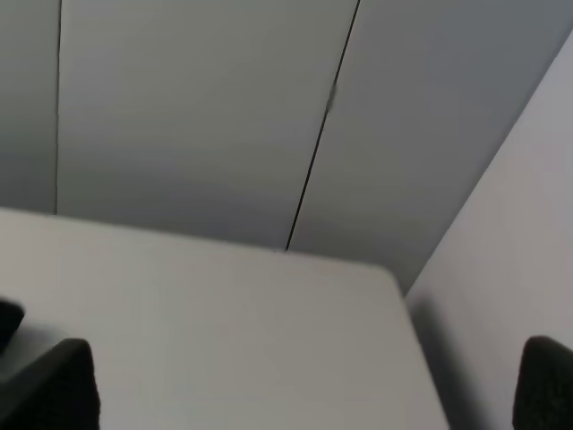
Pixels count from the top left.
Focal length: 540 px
Between pixel (273, 75) and pixel (33, 266), which is nearer the lens? -> Closer: pixel (33, 266)
How far is pixel (505, 313) from where the picture was taken? -> Looks like 73 cm.
Checking: how far is pixel (505, 14) from my camera right now? -> Close to 69 cm.
Estimate the distance from the camera to pixel (397, 63). -> 73 cm, roughly.
Work out whether pixel (508, 75) or pixel (243, 408) is the more distant one. -> The farther one is pixel (508, 75).
Pixel (397, 63) to pixel (243, 408), how far? -> It comes to 48 cm.
